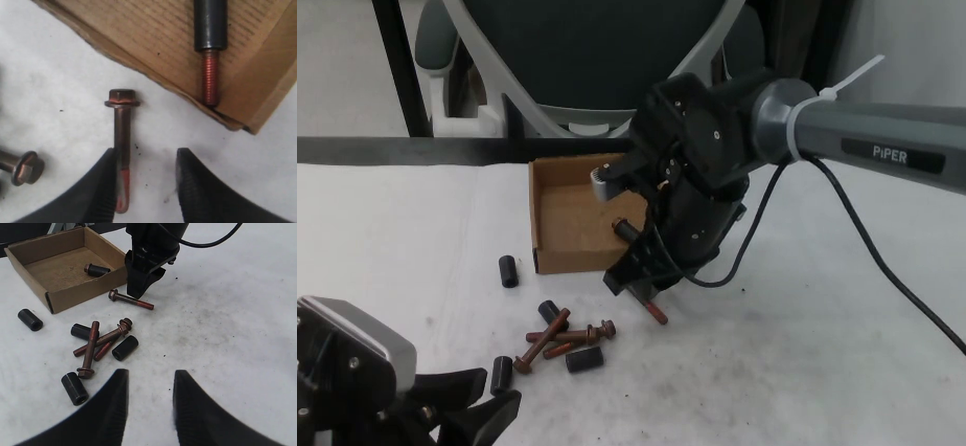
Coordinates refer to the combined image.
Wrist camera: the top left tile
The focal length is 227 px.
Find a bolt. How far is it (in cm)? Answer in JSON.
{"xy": [121, 139], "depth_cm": 13.1}
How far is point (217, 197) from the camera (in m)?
0.07
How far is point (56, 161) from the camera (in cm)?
14.3
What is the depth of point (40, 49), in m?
0.14
